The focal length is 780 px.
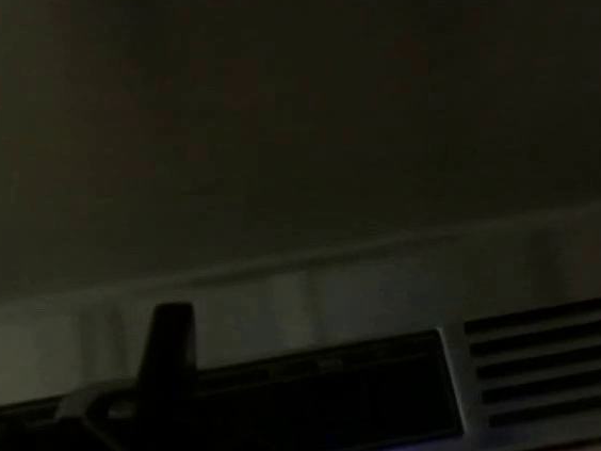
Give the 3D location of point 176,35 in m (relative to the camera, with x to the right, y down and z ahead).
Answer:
(-0.026, -0.040, 0.166)

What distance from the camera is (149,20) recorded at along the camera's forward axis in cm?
16.2

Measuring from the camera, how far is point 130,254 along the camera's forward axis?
216 mm

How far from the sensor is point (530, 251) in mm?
230

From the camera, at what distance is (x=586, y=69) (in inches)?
7.70

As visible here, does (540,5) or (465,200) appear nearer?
(540,5)

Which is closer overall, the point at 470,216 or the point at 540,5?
the point at 540,5

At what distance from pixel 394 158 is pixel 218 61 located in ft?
0.186

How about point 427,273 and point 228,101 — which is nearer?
point 228,101

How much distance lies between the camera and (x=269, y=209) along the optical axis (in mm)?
212

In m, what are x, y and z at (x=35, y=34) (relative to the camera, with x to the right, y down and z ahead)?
(-0.055, -0.039, 0.160)

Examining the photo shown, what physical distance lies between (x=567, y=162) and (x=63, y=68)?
0.136m

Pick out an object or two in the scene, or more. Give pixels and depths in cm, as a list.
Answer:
- black panel [361,398]: 21.5 cm

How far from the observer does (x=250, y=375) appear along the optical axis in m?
0.218

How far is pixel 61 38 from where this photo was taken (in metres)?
0.162

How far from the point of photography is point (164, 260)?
220mm

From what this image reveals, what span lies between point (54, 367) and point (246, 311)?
0.057m
